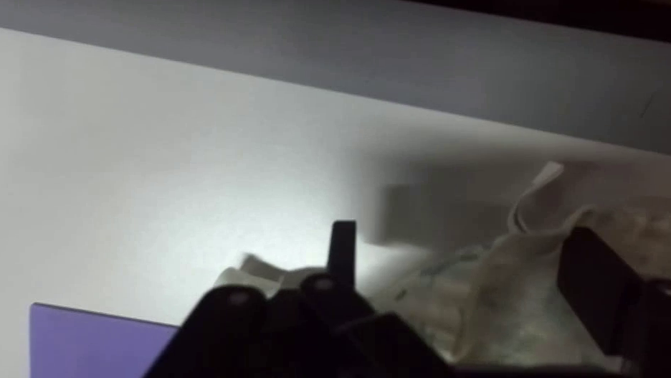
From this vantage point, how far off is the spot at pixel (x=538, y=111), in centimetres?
16.9

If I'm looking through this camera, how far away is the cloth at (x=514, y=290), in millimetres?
167

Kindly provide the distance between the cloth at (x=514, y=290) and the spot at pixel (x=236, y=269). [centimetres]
9.7

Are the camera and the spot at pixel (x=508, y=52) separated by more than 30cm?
No

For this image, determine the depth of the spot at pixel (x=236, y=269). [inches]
7.6

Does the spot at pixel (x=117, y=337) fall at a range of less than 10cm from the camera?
No

